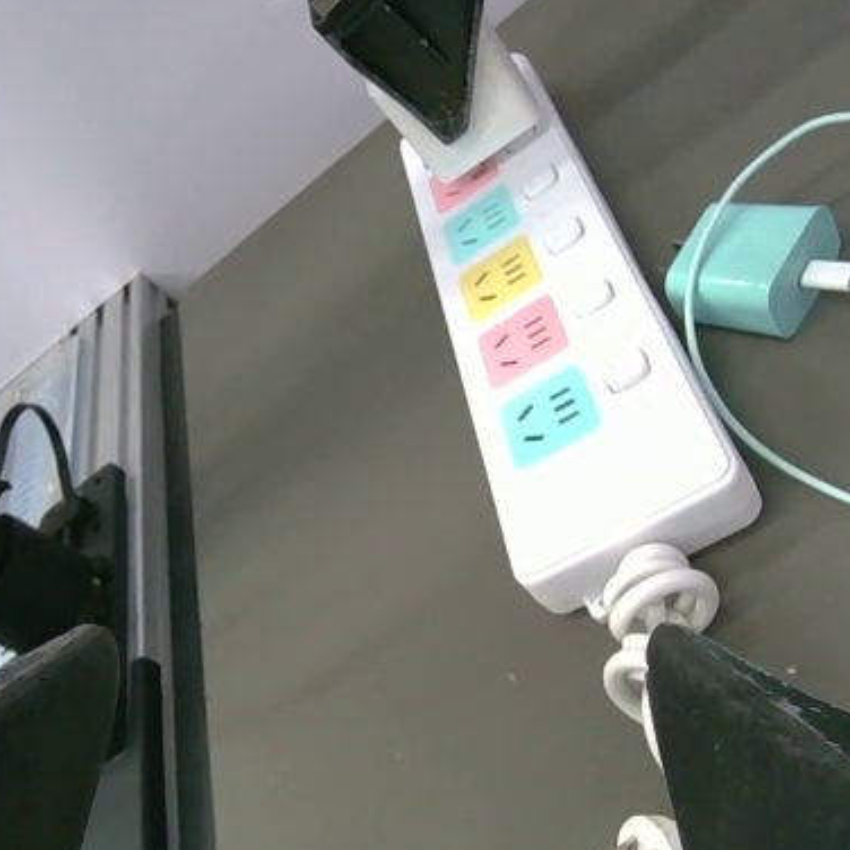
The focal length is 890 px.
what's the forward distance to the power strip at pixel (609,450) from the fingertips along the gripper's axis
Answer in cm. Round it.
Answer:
For the fingertips to be even with the power strip at pixel (609,450), the arm must advance 13 centimetres.
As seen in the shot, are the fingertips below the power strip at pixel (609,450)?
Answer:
Yes.
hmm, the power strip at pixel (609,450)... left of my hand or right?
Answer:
In this image, the power strip at pixel (609,450) sits on the gripper's right.
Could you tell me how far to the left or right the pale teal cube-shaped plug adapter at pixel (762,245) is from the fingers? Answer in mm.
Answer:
The side offset from the fingertips to the pale teal cube-shaped plug adapter at pixel (762,245) works out to 125 millimetres right.
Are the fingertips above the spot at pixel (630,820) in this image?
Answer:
Yes.
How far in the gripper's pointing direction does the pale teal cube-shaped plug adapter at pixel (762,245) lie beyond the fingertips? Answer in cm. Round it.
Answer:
The fingertips would come level with the pale teal cube-shaped plug adapter at pixel (762,245) after a forward move of 18 centimetres.
